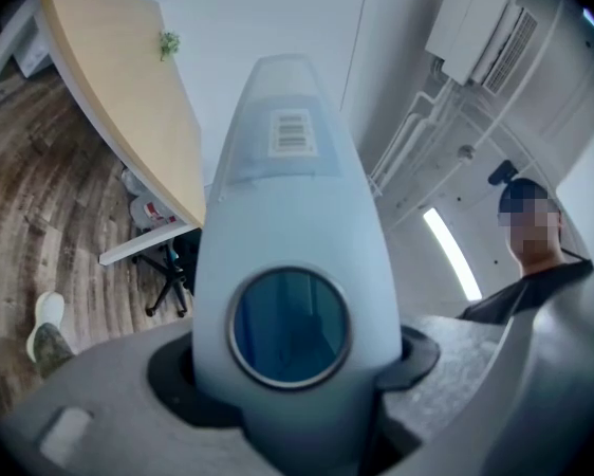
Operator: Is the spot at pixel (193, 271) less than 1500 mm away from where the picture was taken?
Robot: yep
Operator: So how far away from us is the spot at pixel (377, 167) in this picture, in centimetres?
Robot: 225.2
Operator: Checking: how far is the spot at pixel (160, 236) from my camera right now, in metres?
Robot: 0.695
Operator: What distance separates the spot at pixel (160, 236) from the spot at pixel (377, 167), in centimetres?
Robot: 277.7
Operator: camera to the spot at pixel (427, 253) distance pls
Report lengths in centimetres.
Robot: 248.0
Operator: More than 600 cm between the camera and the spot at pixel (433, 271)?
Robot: nope
